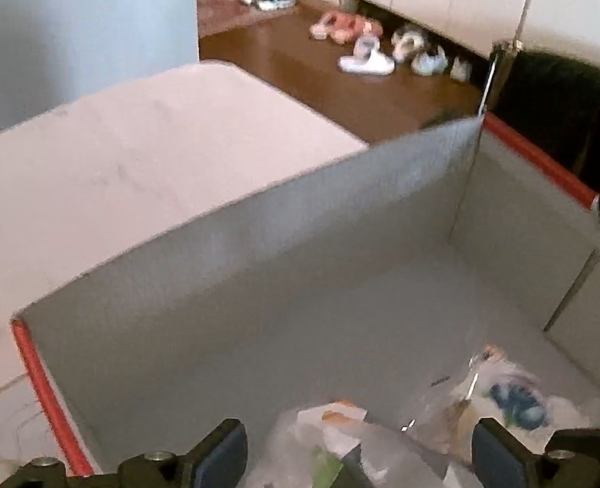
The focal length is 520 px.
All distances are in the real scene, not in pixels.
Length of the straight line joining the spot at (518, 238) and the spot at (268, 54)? 205.4 cm
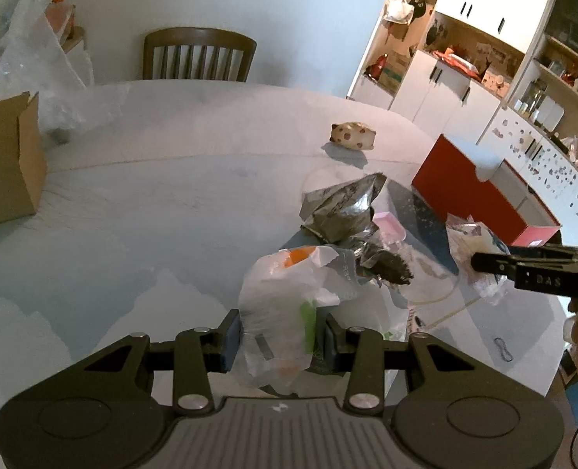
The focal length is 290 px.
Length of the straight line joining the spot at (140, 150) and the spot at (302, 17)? 109.2 cm
